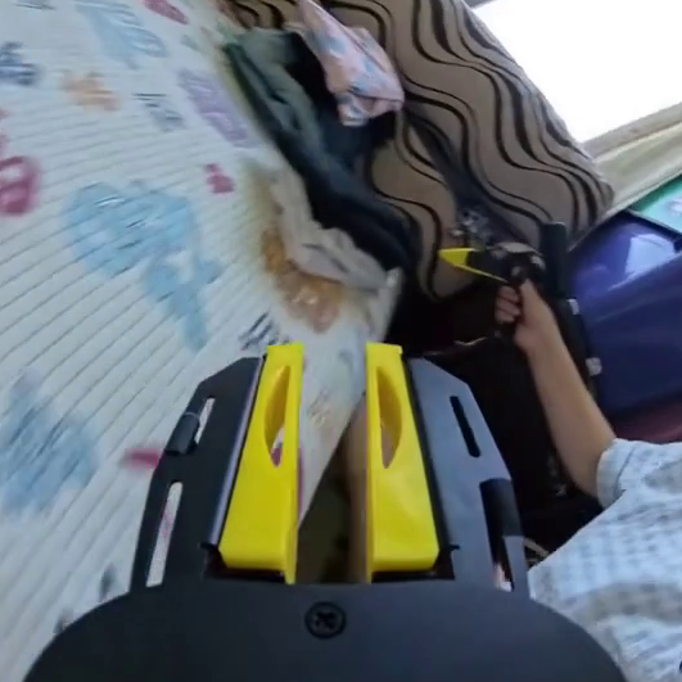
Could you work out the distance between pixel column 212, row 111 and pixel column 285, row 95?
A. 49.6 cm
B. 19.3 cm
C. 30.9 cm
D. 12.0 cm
B
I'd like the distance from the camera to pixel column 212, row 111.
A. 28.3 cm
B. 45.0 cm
B
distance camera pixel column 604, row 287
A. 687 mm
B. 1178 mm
A
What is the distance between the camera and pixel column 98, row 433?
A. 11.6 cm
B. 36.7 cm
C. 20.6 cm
C
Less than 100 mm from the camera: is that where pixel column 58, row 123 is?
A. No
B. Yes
A
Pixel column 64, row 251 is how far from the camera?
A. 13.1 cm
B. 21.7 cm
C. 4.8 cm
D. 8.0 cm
B
